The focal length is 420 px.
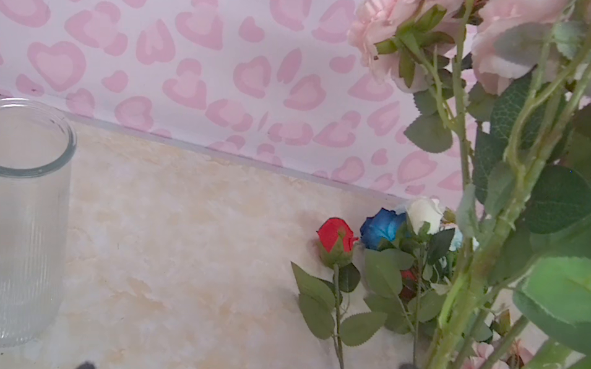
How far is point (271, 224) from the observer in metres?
0.594

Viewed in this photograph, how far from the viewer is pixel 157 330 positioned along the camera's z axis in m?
0.418

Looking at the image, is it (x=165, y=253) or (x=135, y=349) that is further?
(x=165, y=253)

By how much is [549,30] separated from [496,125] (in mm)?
42

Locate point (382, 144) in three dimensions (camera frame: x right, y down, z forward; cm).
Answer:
(14.3, -6.6, 73.3)

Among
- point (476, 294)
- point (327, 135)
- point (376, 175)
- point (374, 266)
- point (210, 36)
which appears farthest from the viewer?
point (376, 175)

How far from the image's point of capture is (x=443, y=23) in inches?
8.67

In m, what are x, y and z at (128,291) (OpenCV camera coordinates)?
(-0.178, 0.105, 0.428)

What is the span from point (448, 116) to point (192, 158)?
0.439 meters

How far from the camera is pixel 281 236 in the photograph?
589 millimetres

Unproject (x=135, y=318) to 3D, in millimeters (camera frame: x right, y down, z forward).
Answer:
(-164, 126, 415)

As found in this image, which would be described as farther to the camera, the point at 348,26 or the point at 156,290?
the point at 348,26

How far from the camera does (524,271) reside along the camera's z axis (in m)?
0.209

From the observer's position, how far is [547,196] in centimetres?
20.3

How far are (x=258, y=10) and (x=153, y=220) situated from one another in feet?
0.940

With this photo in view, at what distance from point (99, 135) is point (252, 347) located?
0.332m

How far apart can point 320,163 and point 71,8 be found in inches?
17.56

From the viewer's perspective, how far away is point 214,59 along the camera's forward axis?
1.843ft

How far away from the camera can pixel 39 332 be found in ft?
1.191

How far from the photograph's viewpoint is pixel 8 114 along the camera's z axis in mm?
255

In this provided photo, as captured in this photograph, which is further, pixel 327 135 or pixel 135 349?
pixel 327 135

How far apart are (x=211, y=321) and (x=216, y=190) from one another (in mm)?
186

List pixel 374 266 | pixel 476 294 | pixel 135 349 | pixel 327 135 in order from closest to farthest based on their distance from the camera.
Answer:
pixel 476 294 < pixel 135 349 < pixel 374 266 < pixel 327 135
